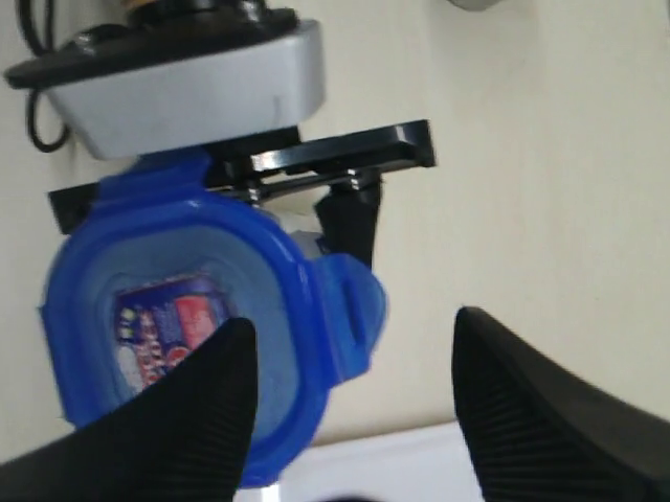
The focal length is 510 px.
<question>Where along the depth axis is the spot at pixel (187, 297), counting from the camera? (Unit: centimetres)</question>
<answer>~15.6 cm</answer>
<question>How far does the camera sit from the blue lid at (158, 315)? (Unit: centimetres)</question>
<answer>~15.6 cm</answer>
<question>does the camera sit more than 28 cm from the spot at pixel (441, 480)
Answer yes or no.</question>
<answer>yes</answer>
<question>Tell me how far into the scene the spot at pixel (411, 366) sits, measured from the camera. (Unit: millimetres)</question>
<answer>~361 mm</answer>
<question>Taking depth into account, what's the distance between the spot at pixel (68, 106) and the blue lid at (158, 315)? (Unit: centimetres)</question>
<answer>~6.4 cm</answer>
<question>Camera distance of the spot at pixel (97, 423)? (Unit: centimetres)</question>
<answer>~7.3 cm</answer>
